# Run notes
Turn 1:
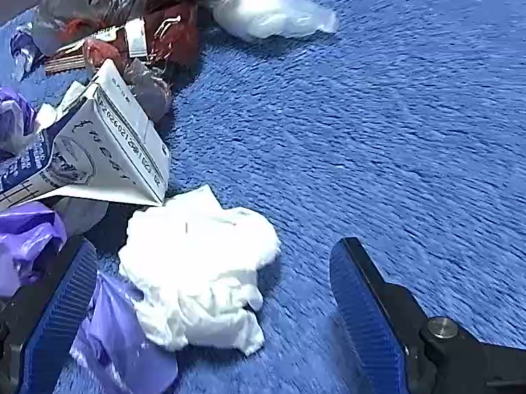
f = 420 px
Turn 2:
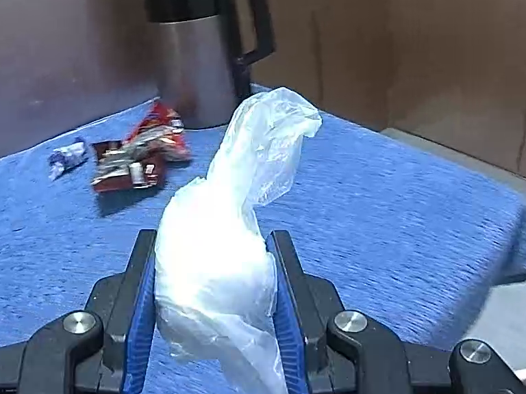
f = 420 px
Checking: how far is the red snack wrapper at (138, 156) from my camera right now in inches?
About 20 in.

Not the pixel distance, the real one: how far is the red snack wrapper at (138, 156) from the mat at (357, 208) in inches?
About 10 in.

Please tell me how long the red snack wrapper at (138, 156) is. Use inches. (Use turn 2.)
About 3 in.

